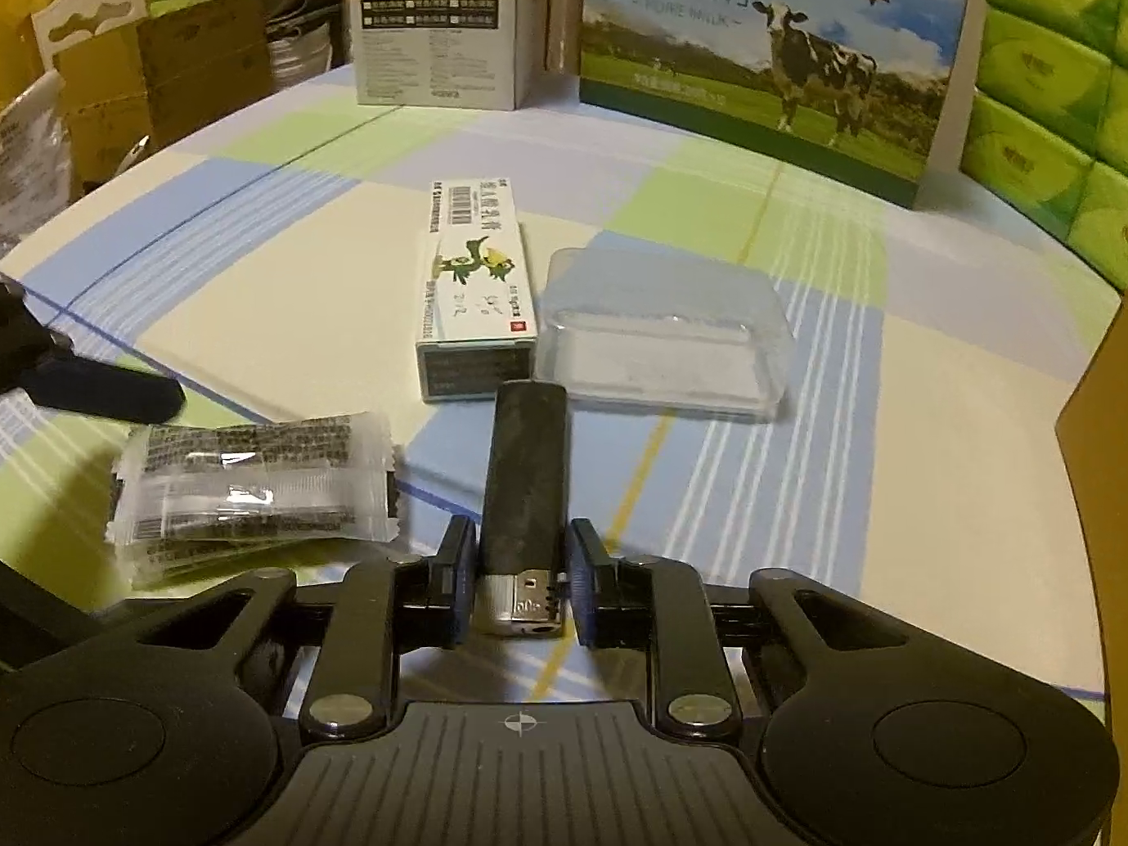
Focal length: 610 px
Operator: How far should the jaws open to grab the black lighter? Answer in centimeters. Digits only.
Robot: 2.1
Operator: Now find how far the small product box at (440,2) is from the packet at (252,484). Answer in centimeters. Digits only.
Robot: 38.0
Operator: What's nearer the camera in this picture, the small product box at (440,2) or the packet?
Robot: packet
Operator: farther from camera: the black lighter or the milk carton box at (767,26)?
Robot: milk carton box
